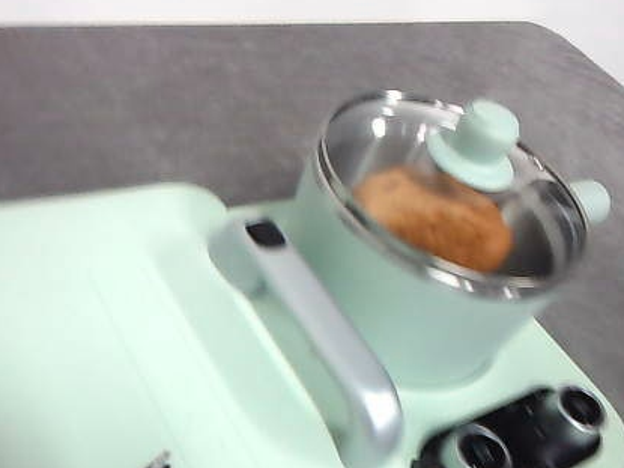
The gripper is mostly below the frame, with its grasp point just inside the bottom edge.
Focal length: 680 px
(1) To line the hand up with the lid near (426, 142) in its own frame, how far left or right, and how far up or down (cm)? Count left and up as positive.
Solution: (-7.0, 3.2)
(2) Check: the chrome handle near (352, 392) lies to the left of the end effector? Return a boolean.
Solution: False
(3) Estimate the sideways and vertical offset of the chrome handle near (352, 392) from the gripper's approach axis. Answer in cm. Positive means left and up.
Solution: (-2.5, -5.7)
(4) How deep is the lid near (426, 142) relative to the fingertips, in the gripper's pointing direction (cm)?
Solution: 25.4
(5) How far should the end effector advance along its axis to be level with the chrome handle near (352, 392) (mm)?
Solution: 141
